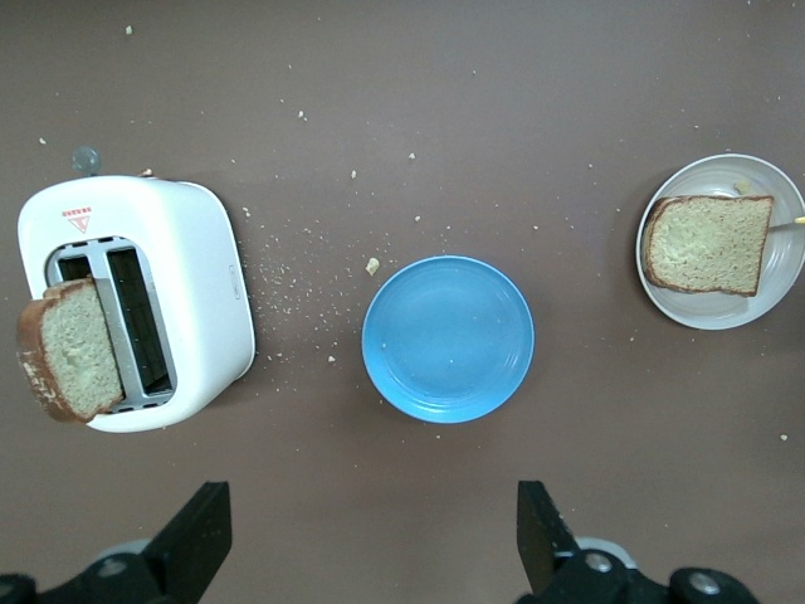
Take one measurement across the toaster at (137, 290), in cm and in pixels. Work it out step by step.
True size ≈ 21.4 cm
Edge pixels: (111, 176), (168, 424)
Size in the image = √((168 − 111)² + (424 − 176)²) = 254 px
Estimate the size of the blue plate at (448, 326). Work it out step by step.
True size ≈ 19.8 cm
Edge pixels: (362, 339), (533, 339)
Size in the image = 533 − 362 = 171 px
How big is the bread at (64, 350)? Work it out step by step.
True size ≈ 10.5 cm
Edge pixels: (49, 288), (82, 421)
Size in the image = √((82 − 49)² + (421 − 288)²) = 137 px
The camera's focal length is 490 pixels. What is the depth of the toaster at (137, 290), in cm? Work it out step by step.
Distance = focal length × true size / size in the image = 490 × 21.4 / 254 = 41.3 cm
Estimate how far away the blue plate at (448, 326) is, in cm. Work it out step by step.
Distance = focal length × true size / size in the image = 490 × 19.8 / 171 = 56.7 cm
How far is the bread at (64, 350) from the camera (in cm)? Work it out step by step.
Distance = focal length × true size / size in the image = 490 × 10.5 / 137 = 37.6 cm
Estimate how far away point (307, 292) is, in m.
0.571
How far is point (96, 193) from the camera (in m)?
0.390
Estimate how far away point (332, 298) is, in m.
0.573
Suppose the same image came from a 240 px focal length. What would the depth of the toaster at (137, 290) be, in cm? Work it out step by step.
Distance = focal length × true size / size in the image = 240 × 21.4 / 254 = 20.2 cm
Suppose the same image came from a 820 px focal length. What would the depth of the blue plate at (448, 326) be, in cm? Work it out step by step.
Distance = focal length × true size / size in the image = 820 × 19.8 / 171 = 94.9 cm
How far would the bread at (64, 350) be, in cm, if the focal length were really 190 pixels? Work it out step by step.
Distance = focal length × true size / size in the image = 190 × 10.5 / 137 = 14.6 cm
